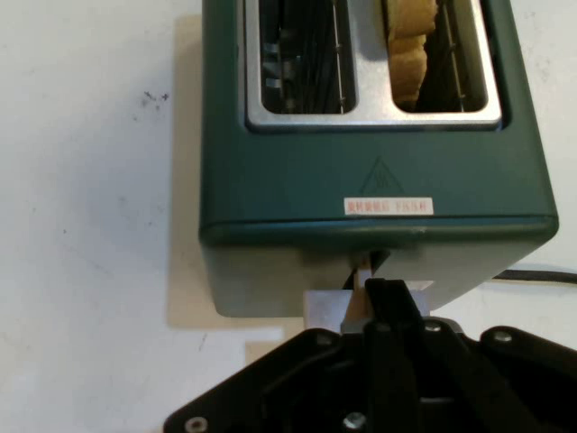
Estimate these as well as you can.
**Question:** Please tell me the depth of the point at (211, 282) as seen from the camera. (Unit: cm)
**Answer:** 24.1 cm

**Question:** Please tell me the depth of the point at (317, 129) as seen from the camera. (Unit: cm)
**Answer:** 19.4 cm

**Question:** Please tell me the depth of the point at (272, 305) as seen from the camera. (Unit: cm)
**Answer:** 28.4 cm

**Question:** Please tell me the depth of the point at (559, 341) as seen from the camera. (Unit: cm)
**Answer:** 33.3 cm

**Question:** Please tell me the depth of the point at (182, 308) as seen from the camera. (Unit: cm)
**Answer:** 32.7 cm

